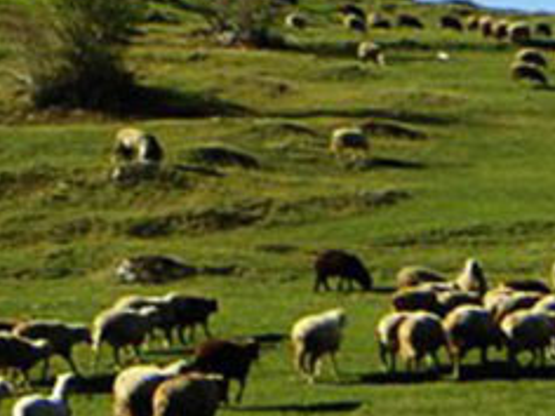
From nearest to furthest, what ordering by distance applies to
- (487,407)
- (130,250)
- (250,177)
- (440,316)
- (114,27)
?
(487,407)
(440,316)
(130,250)
(250,177)
(114,27)

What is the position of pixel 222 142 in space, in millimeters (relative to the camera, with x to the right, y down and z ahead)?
(-2138, -2590, 60413)

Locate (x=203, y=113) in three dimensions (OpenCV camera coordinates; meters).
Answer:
(-3.22, -4.15, 67.82)

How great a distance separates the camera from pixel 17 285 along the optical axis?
142ft

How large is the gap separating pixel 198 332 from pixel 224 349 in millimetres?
7982

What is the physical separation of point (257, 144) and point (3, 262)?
16008 mm

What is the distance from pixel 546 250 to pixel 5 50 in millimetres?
40041

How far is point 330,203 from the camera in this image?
171 ft

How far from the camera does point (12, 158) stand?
57.5 m

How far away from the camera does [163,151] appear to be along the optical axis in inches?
2279

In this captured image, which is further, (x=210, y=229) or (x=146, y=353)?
(x=210, y=229)

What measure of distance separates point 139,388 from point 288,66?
56.9 meters

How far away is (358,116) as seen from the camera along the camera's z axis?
217ft

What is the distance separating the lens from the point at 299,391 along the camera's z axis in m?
28.1

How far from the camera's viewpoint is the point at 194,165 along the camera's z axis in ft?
184

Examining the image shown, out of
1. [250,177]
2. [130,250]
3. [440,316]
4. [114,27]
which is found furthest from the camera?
[114,27]

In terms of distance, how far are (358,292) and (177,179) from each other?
15335 millimetres

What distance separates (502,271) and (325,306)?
7.08 metres

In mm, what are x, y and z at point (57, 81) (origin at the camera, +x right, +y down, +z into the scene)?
(-9663, -5657, 69074)

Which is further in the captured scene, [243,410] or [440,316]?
[440,316]

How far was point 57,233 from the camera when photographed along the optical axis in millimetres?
49445

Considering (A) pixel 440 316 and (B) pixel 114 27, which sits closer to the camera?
(A) pixel 440 316

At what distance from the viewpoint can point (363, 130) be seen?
63257 millimetres
